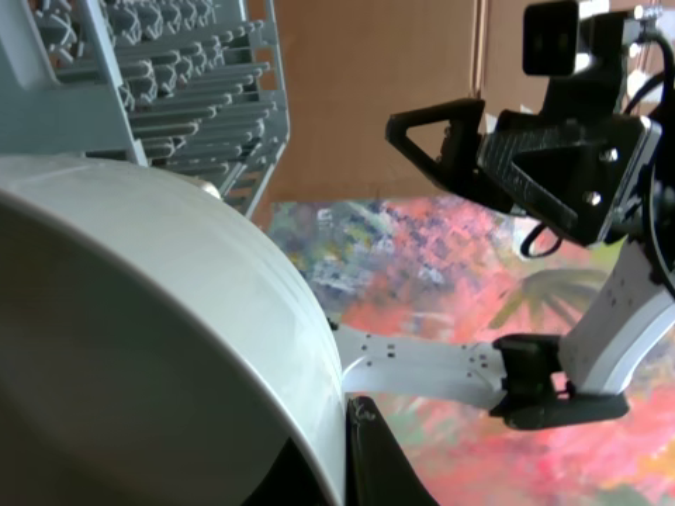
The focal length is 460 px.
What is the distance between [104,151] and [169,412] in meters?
0.19

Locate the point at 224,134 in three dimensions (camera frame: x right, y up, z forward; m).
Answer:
(-0.142, 0.149, 0.574)

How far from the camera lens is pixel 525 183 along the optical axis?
8.75 inches

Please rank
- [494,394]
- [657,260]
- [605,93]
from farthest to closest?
[494,394] > [657,260] > [605,93]

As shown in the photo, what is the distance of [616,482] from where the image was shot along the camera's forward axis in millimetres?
1301

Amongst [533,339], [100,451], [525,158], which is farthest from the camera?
[533,339]

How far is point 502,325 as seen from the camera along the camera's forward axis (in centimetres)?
113.9

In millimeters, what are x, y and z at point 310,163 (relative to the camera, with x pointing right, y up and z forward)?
(-57, 186, 955)

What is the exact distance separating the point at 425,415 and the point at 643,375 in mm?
562

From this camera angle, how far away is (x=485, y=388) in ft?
1.57

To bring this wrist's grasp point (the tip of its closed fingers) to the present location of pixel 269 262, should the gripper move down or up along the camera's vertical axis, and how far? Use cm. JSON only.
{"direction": "up", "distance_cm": 3.2}

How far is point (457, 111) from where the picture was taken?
0.30 m

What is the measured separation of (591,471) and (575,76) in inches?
54.54

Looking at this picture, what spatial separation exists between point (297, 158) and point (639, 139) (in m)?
0.78

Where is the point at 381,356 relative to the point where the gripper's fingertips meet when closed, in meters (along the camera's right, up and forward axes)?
(0.046, -0.073, 0.380)

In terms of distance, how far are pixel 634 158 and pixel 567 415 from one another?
351 mm

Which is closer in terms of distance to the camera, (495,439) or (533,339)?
(533,339)

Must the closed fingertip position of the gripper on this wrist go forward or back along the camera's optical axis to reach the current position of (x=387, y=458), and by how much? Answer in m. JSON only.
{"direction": "back", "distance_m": 0.030}

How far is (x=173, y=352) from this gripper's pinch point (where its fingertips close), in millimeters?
46

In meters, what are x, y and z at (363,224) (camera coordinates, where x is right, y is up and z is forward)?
(0.058, 0.064, 1.013)

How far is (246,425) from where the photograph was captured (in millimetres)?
115

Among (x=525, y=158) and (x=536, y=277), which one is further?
(x=536, y=277)

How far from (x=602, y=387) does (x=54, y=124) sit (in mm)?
525

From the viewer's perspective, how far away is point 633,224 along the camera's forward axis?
316mm

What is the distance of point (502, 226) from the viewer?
1043 mm

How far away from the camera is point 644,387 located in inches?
45.52

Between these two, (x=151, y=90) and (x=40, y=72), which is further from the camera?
(x=151, y=90)
